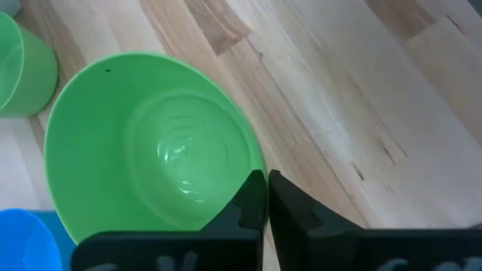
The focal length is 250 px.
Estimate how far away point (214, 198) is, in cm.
16.5
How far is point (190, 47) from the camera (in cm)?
24.2
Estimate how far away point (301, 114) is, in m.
0.209
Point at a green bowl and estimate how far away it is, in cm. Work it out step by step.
Position in the image: (27, 56)
Endpoints: (28, 32), (28, 115)
Size in the image = 115 - 32 = 83 px
True size ≈ 8.7 cm
Depth = focal length · true size / size in the image = 250 · 8.7 / 83 = 26.2 cm
